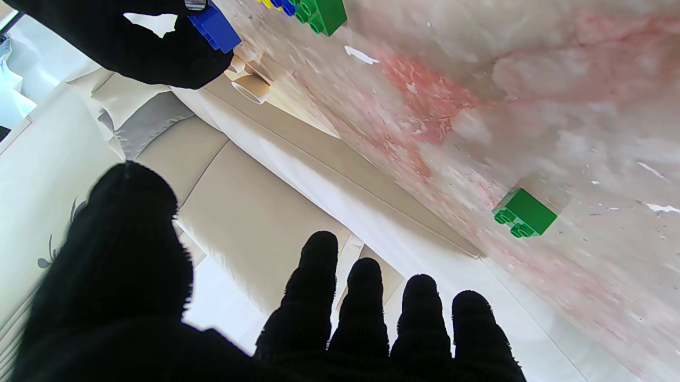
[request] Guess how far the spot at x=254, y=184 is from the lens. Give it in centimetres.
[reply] Roughly 61.0 centimetres from the viewpoint.
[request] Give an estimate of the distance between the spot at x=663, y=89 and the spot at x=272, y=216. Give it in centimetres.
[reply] roughly 55.2 centimetres
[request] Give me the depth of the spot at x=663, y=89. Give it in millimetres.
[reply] Depth: 93 millimetres.
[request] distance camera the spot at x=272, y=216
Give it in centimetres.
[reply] About 58.1 centimetres from the camera.
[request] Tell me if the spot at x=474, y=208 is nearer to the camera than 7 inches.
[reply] no
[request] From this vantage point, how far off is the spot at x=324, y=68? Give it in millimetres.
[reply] About 316 millimetres.
